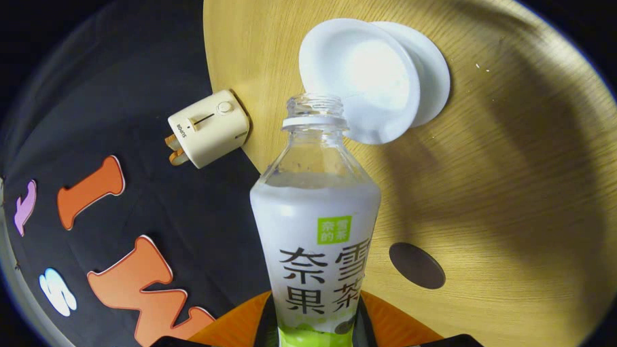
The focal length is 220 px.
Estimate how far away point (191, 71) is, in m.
0.594
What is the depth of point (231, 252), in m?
0.553
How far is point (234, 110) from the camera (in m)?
0.411
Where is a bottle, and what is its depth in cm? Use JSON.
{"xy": [314, 193], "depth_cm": 7.5}
